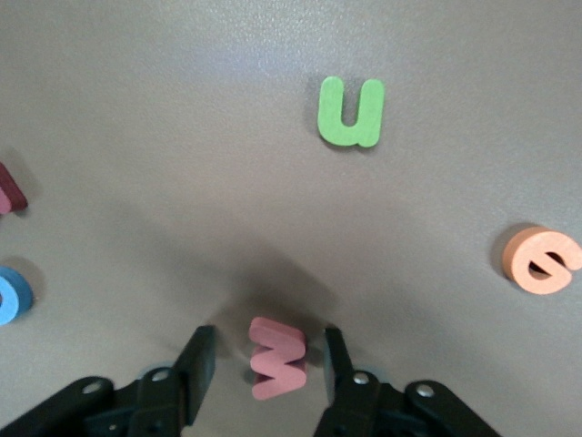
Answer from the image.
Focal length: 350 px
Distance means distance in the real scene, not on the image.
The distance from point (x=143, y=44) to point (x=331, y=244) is 4.2 inches.
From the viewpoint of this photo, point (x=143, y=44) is 5.2 inches away.
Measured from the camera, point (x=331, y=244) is 5.7 inches away.
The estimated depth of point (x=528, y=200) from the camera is 5.4 inches.
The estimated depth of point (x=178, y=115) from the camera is 5.4 inches.
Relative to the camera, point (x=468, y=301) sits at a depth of 5.8 inches.
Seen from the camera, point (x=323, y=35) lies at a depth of 5.1 inches.
